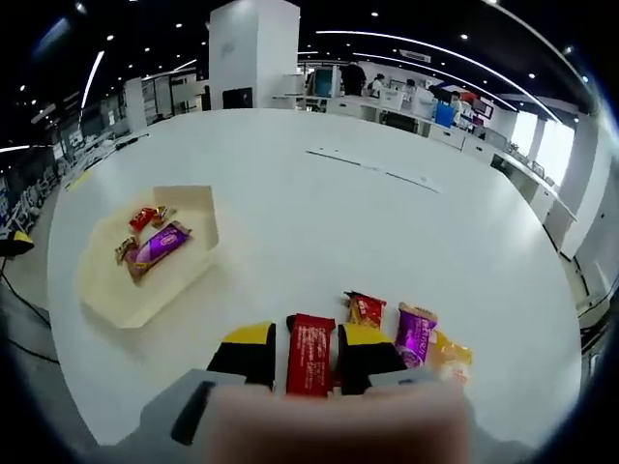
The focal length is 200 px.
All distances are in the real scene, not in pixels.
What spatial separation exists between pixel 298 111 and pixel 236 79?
226.4cm

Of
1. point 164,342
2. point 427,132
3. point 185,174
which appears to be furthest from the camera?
point 427,132

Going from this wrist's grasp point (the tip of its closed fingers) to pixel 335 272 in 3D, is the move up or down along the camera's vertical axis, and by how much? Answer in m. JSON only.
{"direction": "up", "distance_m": 0.021}

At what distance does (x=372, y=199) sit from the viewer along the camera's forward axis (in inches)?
11.17

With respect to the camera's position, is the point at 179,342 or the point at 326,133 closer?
the point at 179,342

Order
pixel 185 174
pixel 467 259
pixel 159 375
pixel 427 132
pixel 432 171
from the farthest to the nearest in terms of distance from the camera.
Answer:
pixel 427 132
pixel 432 171
pixel 185 174
pixel 467 259
pixel 159 375

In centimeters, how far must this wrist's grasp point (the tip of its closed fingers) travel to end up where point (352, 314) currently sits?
2.6

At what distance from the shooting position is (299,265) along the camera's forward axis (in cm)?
19.0

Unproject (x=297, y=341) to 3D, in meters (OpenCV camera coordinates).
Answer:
(-0.006, 0.070, 0.121)

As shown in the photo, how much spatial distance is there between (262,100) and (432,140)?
251.7 cm

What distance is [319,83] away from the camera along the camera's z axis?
190.7cm

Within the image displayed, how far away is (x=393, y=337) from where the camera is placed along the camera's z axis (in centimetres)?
13.5

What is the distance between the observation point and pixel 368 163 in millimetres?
385

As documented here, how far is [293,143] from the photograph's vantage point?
0.464 m

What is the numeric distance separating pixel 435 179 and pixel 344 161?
0.676 ft

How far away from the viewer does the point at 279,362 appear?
122mm

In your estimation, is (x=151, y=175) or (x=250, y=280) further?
(x=151, y=175)

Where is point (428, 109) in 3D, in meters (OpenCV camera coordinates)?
(1.320, -1.356, 1.614)

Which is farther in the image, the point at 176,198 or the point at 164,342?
the point at 176,198

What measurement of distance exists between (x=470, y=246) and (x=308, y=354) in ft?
0.839

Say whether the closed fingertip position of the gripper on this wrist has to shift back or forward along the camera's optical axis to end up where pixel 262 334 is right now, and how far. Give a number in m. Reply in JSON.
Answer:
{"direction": "back", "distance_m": 0.039}

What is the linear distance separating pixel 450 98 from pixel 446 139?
151.85 inches

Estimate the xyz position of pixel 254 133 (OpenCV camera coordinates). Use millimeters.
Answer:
(-156, -302, 545)

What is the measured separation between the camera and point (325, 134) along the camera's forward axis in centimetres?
54.3

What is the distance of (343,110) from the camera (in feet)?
6.429

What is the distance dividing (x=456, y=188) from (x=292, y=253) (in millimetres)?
391

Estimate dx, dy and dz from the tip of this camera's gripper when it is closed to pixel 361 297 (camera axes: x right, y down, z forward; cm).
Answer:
(3.1, -0.7, 2.3)
